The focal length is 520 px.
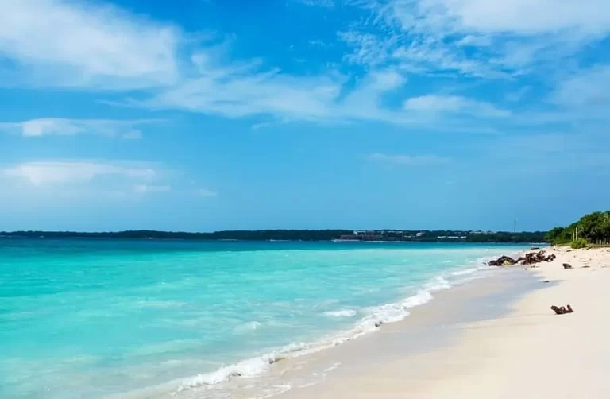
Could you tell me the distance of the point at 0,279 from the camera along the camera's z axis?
2469 centimetres

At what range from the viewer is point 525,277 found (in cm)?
2422

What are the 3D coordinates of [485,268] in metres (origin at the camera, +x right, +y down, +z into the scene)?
(11.94, 4.54, 34.06)

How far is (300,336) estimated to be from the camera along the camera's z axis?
1023 cm

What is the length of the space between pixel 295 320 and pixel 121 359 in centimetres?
456

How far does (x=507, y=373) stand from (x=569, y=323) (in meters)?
4.16

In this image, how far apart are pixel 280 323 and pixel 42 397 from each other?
19.3 feet

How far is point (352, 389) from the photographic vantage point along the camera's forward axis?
621 cm

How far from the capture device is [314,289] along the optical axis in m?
19.5

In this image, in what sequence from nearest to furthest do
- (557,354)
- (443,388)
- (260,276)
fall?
(443,388)
(557,354)
(260,276)

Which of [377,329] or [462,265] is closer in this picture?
[377,329]

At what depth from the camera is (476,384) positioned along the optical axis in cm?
595

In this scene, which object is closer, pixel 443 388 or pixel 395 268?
pixel 443 388

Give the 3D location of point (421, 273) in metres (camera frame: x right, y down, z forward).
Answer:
(6.57, 4.15, 29.11)

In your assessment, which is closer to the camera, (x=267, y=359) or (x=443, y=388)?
(x=443, y=388)

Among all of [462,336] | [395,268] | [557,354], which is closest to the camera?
[557,354]

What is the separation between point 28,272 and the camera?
29.5 m

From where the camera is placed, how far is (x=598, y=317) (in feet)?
32.5

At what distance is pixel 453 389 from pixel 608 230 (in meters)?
59.0

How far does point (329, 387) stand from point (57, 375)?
166 inches

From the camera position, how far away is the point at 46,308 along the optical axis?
1486 centimetres

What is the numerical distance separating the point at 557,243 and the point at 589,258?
42.9m

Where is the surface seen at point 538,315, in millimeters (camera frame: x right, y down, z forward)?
(5067, 2521, 11164)
